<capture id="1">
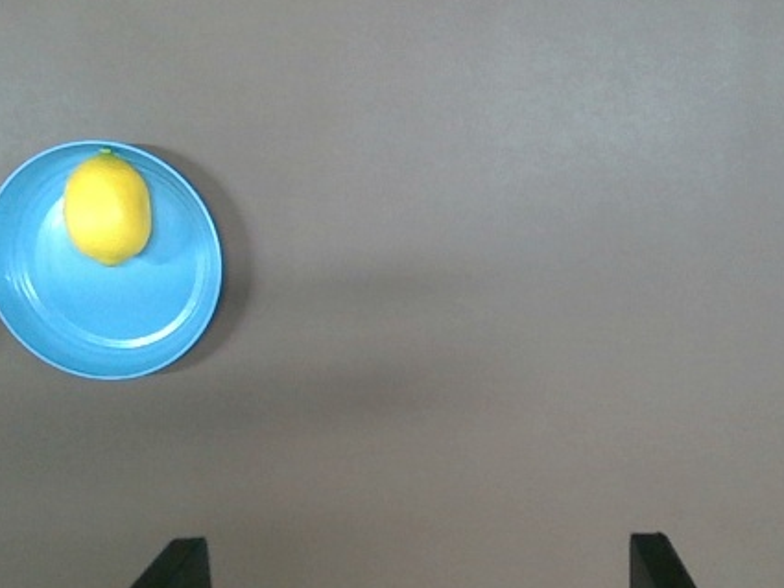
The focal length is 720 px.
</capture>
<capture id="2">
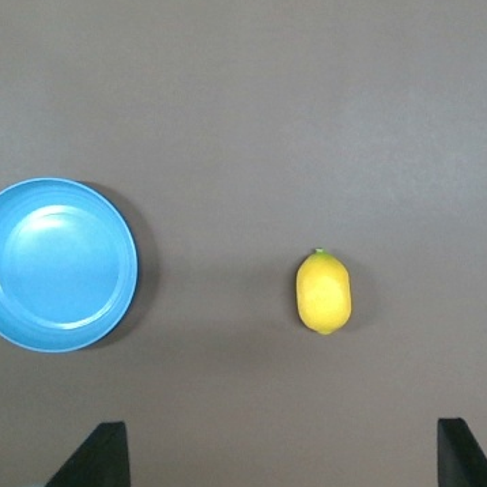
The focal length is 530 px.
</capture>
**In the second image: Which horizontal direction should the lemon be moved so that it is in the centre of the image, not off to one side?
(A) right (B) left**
B

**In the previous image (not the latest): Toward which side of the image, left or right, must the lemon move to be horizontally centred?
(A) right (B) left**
A

